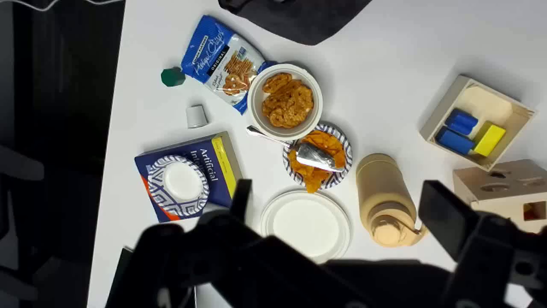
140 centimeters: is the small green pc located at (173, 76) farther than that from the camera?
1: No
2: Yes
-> 1
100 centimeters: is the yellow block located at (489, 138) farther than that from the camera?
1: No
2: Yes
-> 1
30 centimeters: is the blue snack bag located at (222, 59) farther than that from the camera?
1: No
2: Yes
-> 2
